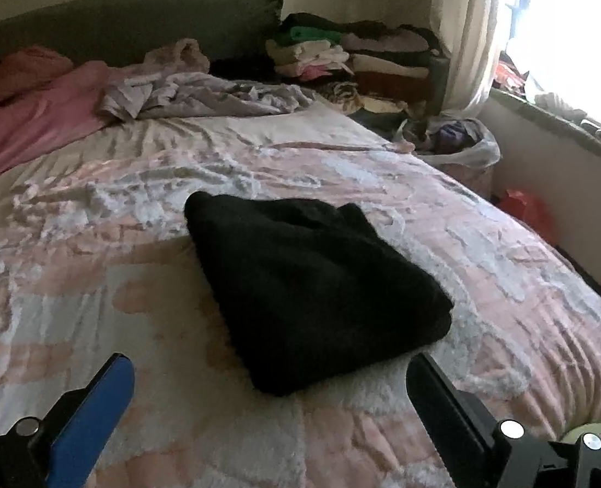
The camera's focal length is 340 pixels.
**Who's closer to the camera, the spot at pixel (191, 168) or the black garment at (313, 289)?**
The nearer one is the black garment at (313, 289).

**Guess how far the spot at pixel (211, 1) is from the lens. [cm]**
162.4 centimeters, roughly.

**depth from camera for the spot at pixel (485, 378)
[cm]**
27.2 centimeters.

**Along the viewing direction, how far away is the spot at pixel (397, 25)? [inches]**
78.1 inches, roughly.

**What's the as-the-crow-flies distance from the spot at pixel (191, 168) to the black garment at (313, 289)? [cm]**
I'd say 39.5 centimeters.

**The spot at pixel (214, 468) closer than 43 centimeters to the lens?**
yes

